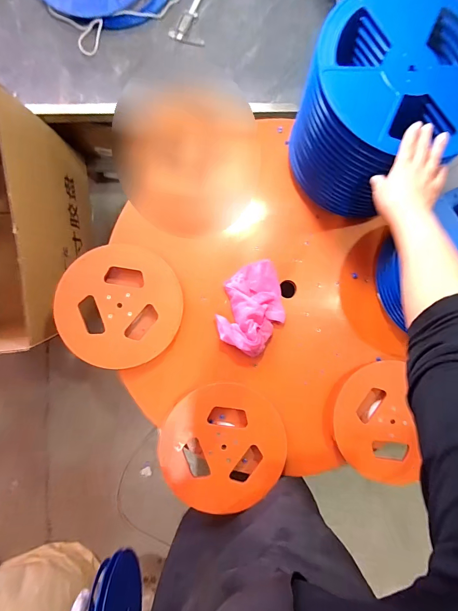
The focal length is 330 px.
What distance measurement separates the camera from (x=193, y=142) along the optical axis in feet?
2.630

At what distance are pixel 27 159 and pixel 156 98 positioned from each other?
0.327m

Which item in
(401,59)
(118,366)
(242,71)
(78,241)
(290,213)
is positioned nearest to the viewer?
(401,59)

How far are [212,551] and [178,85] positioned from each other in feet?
3.458

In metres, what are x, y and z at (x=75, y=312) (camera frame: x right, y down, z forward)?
(-0.330, 0.016, 0.747)

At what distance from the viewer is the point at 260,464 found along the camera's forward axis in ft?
2.358

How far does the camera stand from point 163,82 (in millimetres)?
853

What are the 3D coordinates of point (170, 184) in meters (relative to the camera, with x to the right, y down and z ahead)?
(-0.133, -0.283, 0.794)

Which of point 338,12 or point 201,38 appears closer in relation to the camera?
point 338,12

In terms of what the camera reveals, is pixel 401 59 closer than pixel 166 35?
Yes

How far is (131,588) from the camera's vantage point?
559 millimetres

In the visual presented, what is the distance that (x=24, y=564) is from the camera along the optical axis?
1.055 m

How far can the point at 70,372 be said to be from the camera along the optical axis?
50.81 inches

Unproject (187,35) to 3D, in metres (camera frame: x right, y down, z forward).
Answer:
(-0.104, -0.706, 0.886)

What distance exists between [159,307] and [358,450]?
1.809 ft

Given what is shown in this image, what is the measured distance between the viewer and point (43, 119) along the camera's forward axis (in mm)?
876

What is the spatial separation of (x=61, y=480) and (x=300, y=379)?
1031 millimetres

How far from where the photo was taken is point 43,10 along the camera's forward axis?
2.903 ft

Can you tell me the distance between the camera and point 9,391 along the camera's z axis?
1.228 m

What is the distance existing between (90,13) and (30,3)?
150mm

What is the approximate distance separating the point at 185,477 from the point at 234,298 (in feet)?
1.323

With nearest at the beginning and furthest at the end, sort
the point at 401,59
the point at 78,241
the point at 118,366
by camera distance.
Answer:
the point at 401,59 < the point at 118,366 < the point at 78,241
